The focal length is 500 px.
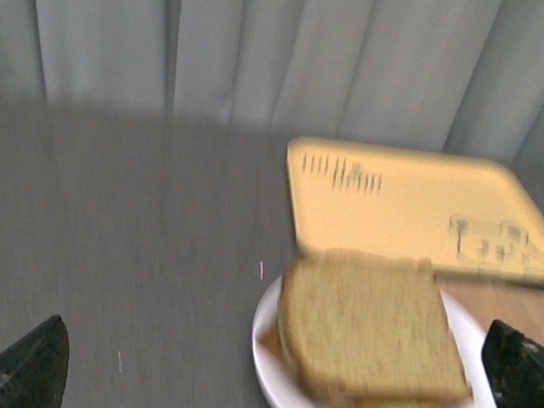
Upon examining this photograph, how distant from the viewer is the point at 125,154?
0.54 metres

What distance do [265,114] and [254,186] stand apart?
0.14m

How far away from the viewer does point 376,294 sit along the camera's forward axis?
367 millimetres

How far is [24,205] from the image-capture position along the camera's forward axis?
0.45 metres

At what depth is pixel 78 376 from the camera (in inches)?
12.95

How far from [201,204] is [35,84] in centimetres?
28.1

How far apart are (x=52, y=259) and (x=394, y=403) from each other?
0.29 metres

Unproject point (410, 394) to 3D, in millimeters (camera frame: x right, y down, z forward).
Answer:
(92, 128, 330)

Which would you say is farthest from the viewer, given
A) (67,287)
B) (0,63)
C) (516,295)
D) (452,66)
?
(452,66)

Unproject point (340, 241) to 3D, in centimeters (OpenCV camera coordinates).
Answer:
(6.6, 3.7, 49.3)

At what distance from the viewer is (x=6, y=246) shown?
0.40 m

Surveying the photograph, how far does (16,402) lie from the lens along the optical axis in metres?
0.07

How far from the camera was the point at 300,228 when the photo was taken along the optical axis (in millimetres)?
498

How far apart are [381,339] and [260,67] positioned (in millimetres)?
456

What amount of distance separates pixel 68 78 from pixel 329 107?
0.35 meters

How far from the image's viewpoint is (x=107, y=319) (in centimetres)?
36.9

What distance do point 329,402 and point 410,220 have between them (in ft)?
0.89

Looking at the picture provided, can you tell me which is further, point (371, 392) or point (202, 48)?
point (202, 48)

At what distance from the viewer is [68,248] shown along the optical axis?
0.41 meters

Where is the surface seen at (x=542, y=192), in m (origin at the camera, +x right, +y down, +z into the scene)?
(0.332, -0.012, 0.644)

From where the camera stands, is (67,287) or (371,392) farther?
(67,287)

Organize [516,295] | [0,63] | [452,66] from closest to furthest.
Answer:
[516,295] < [0,63] < [452,66]

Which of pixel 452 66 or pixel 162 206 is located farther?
pixel 452 66
